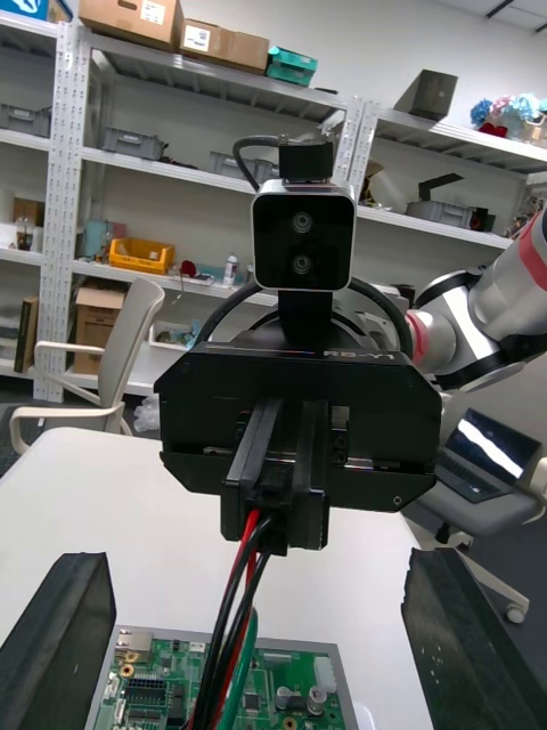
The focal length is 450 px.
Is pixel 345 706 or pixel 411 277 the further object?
pixel 411 277

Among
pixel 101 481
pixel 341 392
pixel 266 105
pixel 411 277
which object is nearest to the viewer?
pixel 341 392

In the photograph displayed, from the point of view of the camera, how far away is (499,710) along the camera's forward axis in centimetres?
7.4

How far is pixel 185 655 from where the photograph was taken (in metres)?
0.342

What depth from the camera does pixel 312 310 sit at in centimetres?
21.7

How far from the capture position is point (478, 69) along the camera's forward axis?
8.724ft

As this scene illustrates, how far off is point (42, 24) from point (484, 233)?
2.514 m

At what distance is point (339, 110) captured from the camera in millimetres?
2395

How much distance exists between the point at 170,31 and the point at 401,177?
1.560m

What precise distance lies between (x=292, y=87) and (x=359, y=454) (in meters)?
2.541

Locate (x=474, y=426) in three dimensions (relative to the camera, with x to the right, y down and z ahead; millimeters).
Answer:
(817, 250, 1775)

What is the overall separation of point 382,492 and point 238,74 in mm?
2515

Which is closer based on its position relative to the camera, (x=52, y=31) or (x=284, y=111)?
(x=52, y=31)

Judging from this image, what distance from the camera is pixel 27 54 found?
2469mm

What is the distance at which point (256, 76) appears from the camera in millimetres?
2219

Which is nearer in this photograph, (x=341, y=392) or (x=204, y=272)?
(x=341, y=392)

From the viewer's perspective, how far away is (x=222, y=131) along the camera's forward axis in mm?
2722

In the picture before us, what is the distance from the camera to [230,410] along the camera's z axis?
192 mm

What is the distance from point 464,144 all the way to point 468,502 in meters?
2.075

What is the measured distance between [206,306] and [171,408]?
2702 mm

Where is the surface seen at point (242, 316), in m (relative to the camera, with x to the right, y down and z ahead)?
(-0.183, -0.312, 2.985)

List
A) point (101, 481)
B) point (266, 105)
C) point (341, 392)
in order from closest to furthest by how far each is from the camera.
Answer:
point (341, 392) < point (101, 481) < point (266, 105)

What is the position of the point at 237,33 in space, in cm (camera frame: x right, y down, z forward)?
(-14.9, -154.1, 206.5)
